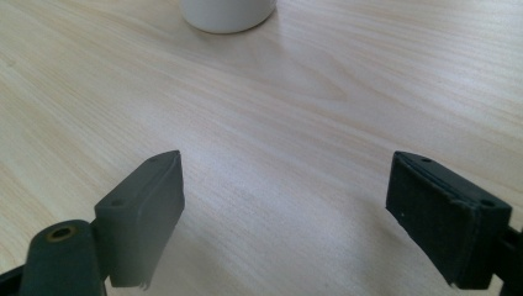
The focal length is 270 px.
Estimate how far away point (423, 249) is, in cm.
7.7
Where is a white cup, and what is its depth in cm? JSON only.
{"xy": [220, 16], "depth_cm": 16.8}
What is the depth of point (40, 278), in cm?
4.8
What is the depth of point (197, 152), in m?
0.135
